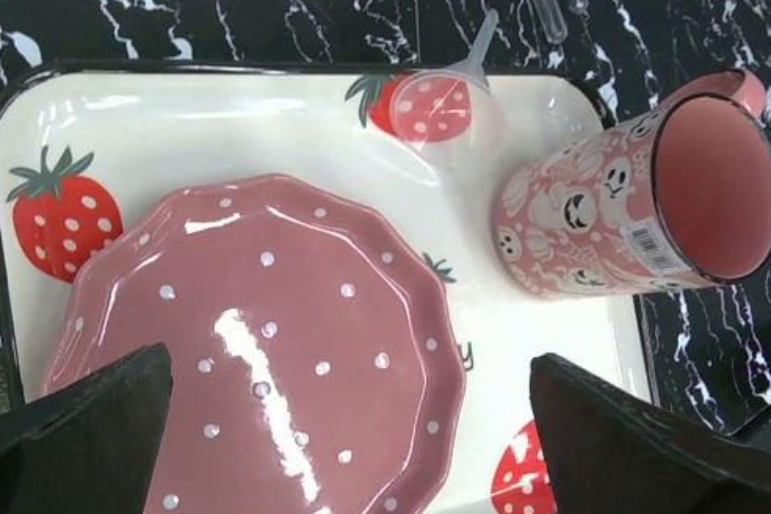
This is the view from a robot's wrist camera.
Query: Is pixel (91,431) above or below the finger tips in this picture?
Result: below
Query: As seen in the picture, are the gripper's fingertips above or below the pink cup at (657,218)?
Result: below
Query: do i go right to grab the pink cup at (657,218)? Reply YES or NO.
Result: YES
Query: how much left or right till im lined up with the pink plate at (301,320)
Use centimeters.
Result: left 2.8
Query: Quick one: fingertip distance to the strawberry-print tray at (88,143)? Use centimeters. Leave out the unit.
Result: 19.7
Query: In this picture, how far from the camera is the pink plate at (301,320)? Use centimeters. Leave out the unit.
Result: 30.1
